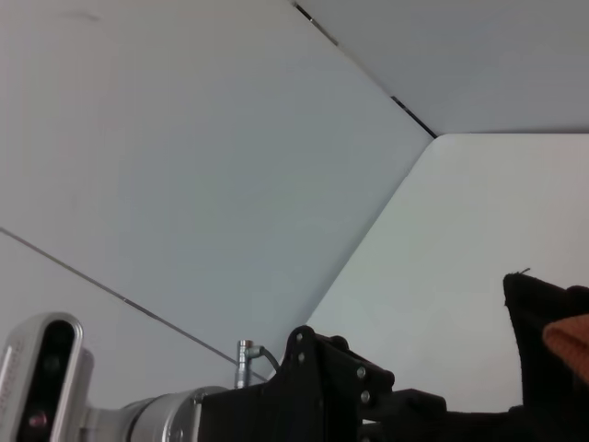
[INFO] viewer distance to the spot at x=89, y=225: 630 millimetres
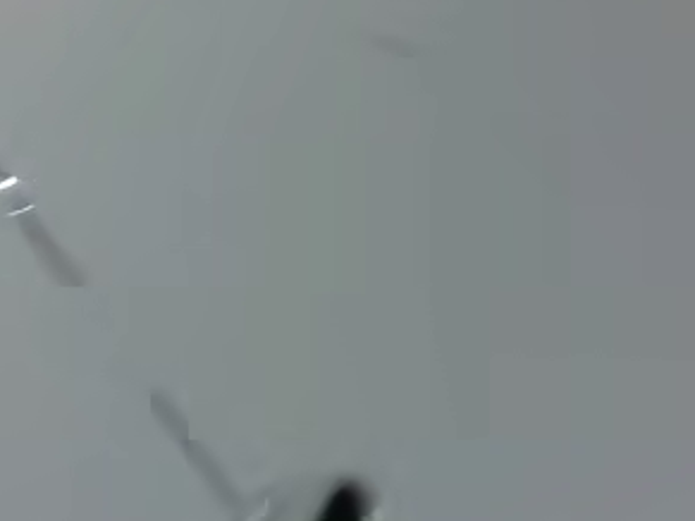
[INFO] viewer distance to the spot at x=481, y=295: 827 millimetres
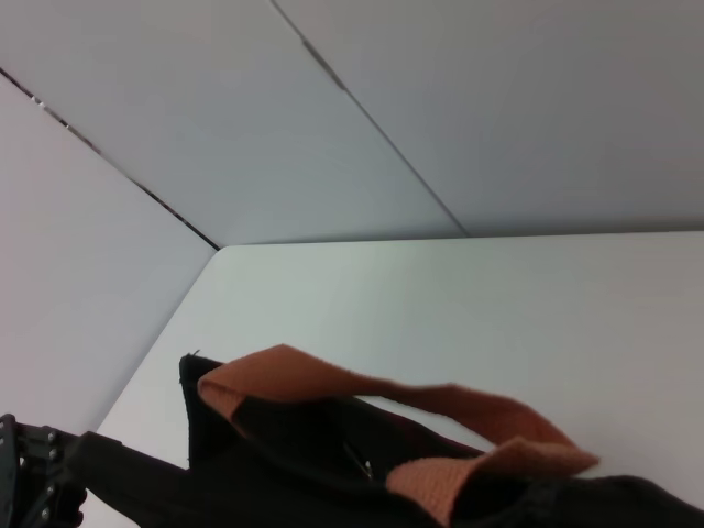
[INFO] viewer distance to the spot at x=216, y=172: 692 millimetres
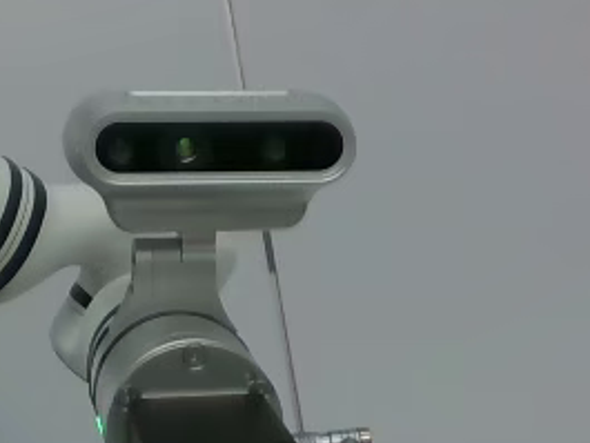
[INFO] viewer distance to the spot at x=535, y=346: 872 millimetres
